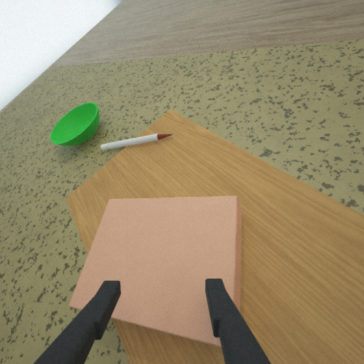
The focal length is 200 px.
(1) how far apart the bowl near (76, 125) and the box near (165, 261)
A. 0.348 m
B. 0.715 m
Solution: A
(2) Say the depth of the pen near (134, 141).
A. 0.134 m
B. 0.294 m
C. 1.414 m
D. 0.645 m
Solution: B
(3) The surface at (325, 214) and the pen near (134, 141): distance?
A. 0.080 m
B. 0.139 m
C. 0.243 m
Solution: C
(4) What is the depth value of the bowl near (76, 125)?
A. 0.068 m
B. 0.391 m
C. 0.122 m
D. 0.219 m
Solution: B
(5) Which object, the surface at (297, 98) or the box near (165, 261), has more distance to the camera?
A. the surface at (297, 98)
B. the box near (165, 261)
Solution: A
